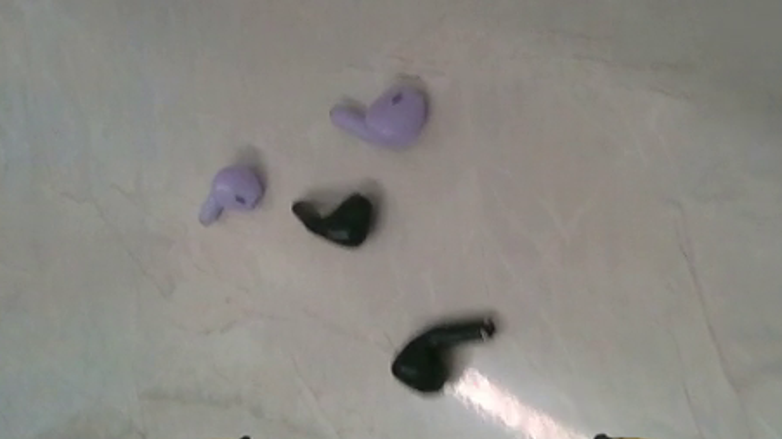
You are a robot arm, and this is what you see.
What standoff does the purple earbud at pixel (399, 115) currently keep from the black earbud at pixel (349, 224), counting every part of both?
16mm.
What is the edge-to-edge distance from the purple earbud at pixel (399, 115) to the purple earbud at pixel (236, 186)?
41mm.
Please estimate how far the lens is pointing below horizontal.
52 deg.
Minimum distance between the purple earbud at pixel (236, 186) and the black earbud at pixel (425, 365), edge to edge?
74mm.
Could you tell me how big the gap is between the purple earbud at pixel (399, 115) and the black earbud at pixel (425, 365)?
50mm.
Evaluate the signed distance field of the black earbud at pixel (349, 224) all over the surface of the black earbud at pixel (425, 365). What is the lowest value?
31mm.
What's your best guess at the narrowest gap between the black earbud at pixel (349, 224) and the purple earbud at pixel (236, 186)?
19mm.
